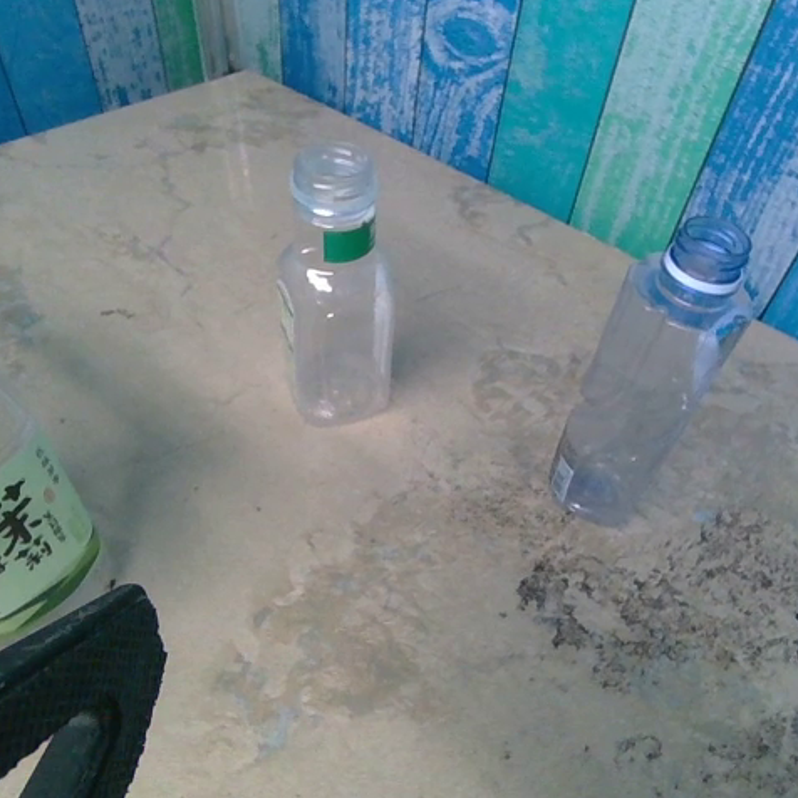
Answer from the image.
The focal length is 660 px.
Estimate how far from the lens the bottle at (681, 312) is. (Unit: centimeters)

26.7

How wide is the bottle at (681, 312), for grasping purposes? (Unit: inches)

2.1

